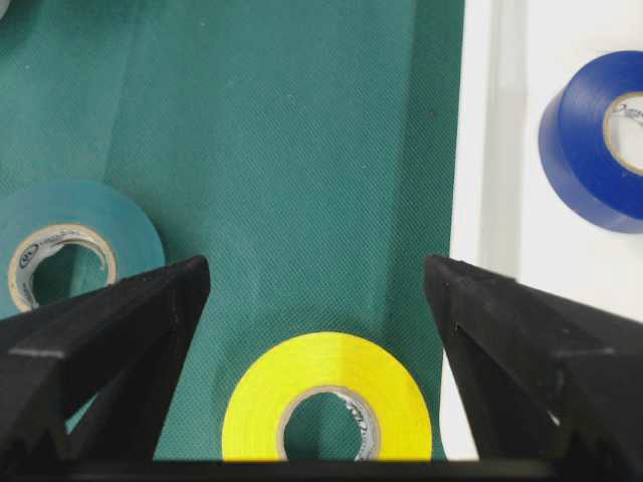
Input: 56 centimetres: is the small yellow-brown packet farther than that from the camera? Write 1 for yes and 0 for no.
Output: No small yellow-brown packet in view
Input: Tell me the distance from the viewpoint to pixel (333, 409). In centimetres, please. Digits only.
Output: 24.6
